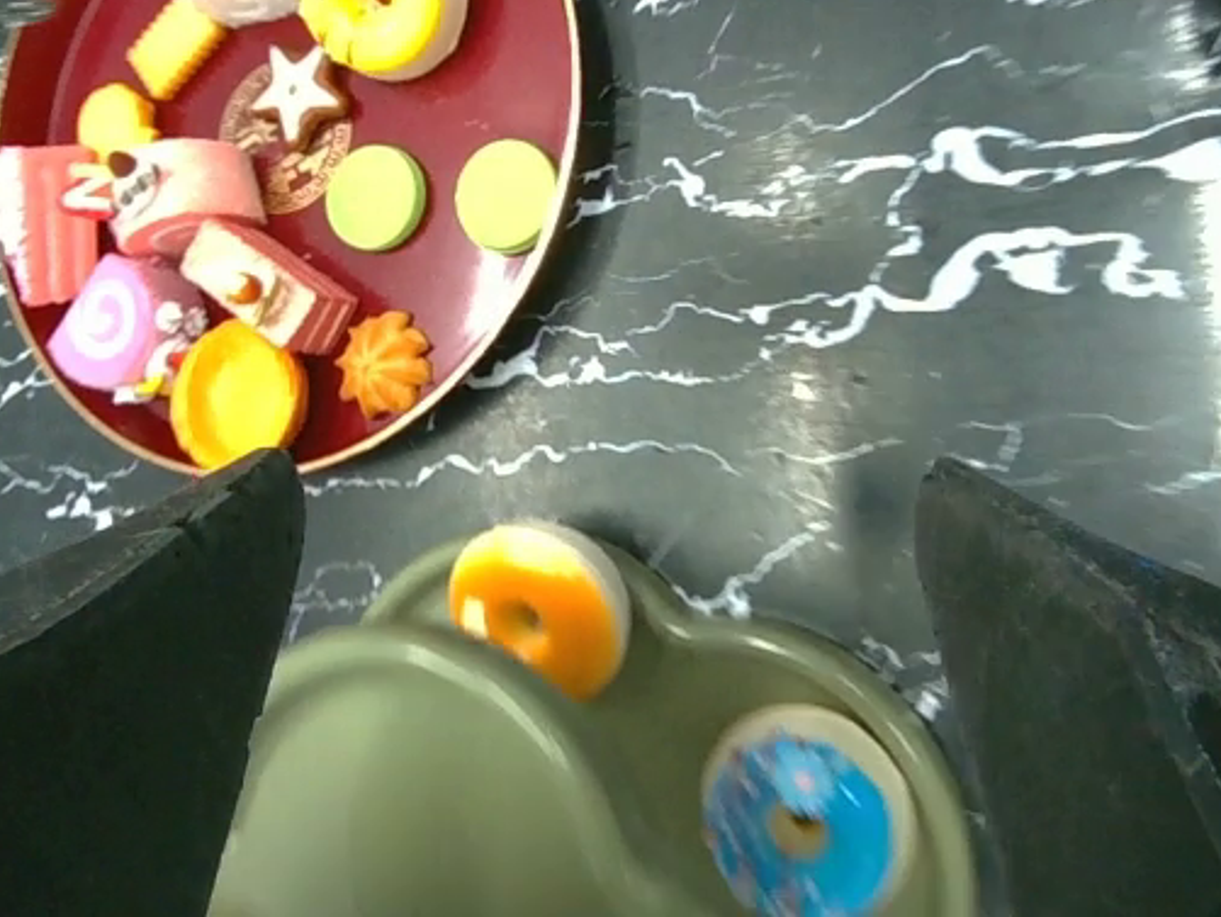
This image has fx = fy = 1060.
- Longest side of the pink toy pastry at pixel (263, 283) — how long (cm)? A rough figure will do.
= 7
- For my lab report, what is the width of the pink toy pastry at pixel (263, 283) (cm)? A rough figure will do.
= 4
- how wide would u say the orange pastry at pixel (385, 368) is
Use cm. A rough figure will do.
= 4
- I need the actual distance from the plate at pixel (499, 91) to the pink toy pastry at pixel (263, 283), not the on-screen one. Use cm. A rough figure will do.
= 12
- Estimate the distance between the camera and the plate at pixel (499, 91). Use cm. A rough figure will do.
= 43
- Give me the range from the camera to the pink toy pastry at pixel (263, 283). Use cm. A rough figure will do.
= 42
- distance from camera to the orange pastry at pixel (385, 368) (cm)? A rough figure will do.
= 43
